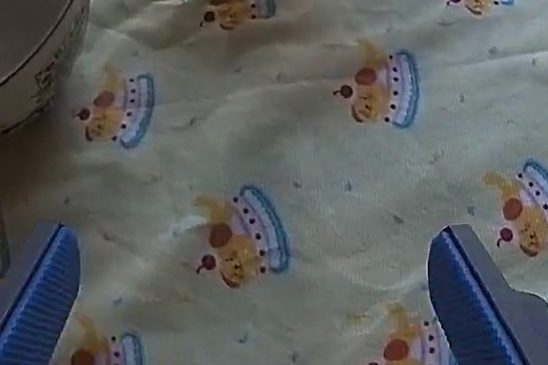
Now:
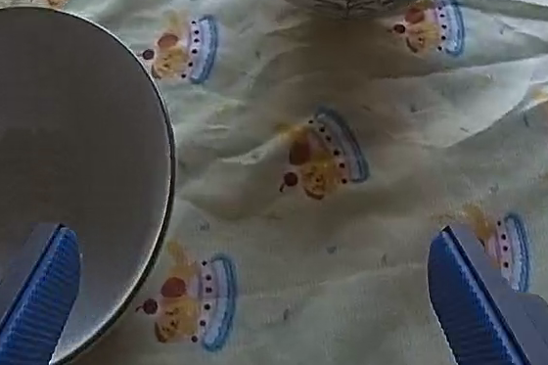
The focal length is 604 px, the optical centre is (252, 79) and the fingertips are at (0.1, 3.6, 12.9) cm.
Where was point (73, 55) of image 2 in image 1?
out of view
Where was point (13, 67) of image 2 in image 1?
out of view
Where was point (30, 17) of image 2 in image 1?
out of view
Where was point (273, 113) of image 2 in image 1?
out of view
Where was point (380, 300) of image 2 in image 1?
[273, 110]
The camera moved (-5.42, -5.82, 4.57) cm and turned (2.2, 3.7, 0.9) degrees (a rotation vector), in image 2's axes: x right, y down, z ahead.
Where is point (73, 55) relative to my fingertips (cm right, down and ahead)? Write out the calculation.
Same point in image 1: out of view, so can't triangulate
Estimated depth ≈ 19.6 cm
Right of the camera ≈ -6.0 cm
Down from the camera ≈ -0.8 cm
Offset = (right, down, depth) − fingertips = (-6.0, -0.8, 19.6) − (0.1, 3.6, 12.9) = (-6.1, -4.4, 6.7) cm
Would closing now pinch that exact spot? no
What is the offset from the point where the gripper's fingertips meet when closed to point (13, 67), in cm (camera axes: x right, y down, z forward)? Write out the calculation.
Same point in image 1: out of view, so can't triangulate
Estimated depth ≈ 20.1 cm
Right of the camera ≈ -8.4 cm
Down from the camera ≈ -0.4 cm
Offset = (right, down, depth) − fingertips = (-8.4, -0.4, 20.1) − (0.1, 3.6, 12.9) = (-8.5, -4.0, 7.2) cm
Would closing now pinch that exact spot? no
